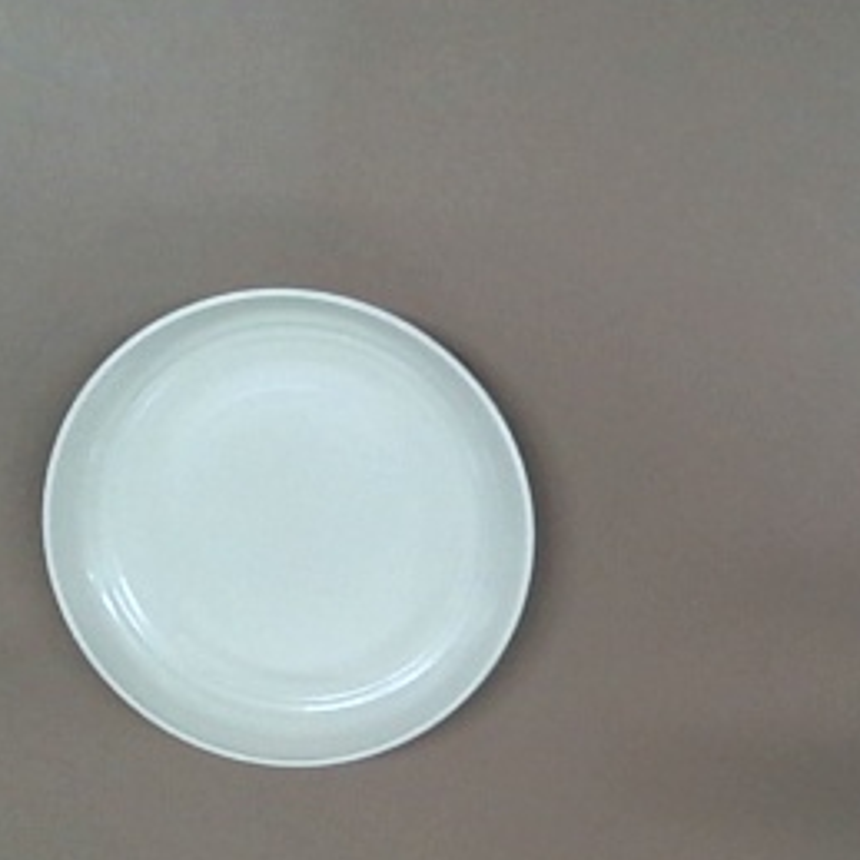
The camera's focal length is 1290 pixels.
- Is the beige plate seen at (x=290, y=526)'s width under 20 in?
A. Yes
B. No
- A
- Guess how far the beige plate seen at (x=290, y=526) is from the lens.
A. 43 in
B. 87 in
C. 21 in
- C
